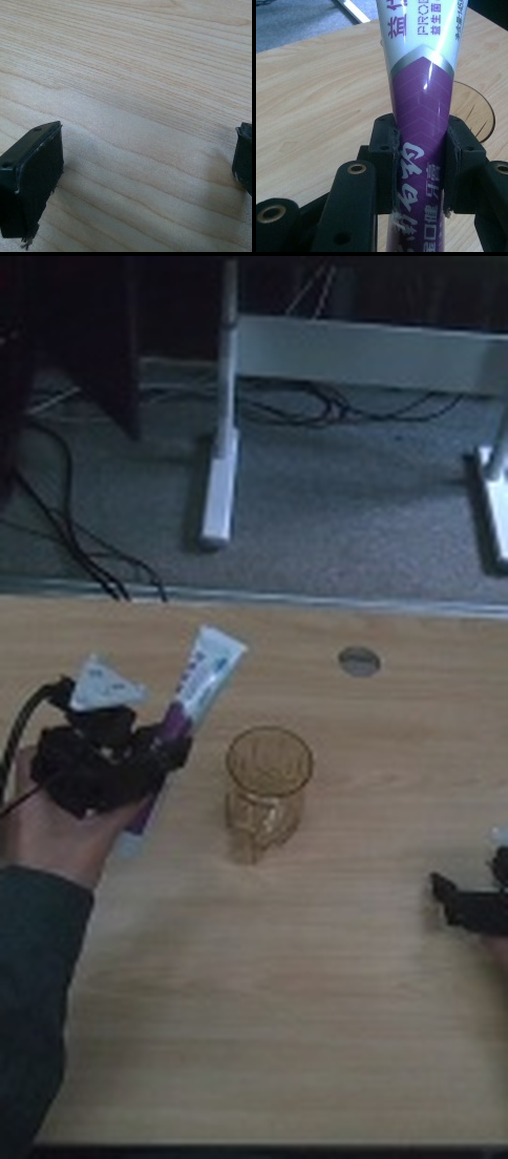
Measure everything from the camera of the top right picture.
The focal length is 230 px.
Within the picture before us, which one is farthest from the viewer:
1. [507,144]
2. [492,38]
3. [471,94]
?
[492,38]

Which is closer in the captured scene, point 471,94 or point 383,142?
point 383,142

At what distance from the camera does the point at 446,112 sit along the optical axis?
0.290 ft

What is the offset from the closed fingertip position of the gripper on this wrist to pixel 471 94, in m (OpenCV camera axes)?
(0.071, -0.038, 0.104)

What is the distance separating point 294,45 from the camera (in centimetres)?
39.9

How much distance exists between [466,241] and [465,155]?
0.639 feet

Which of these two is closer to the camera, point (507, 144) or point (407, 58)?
point (407, 58)

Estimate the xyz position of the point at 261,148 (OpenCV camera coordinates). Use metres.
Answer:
(-0.141, 0.027, 0.277)

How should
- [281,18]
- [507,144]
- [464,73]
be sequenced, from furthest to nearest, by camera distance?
1. [281,18]
2. [464,73]
3. [507,144]

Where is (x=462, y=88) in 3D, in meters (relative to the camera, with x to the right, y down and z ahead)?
(0.079, -0.037, 0.220)

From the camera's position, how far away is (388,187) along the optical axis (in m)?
0.079

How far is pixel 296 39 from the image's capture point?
1411 millimetres

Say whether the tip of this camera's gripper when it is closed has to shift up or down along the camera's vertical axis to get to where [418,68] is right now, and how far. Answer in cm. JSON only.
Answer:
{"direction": "up", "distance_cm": 2.9}

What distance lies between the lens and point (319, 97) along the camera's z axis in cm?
33.1

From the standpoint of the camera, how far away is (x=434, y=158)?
8.7 centimetres

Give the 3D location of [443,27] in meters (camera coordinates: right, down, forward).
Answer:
(0.023, -0.036, 0.082)

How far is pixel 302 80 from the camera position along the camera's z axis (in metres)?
0.349

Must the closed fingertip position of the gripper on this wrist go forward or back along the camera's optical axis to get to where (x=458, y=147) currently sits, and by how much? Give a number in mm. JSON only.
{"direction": "back", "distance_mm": 36}

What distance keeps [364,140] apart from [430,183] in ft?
0.683

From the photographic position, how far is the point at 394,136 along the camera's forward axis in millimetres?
86

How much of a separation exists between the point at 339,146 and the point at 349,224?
0.774 ft

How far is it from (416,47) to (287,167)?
0.754 feet

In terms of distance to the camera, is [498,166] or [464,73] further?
[464,73]

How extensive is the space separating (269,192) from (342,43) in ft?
0.905

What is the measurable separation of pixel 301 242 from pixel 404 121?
0.052 metres

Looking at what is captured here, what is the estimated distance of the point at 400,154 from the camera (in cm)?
9.0

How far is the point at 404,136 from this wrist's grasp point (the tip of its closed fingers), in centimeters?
2.5
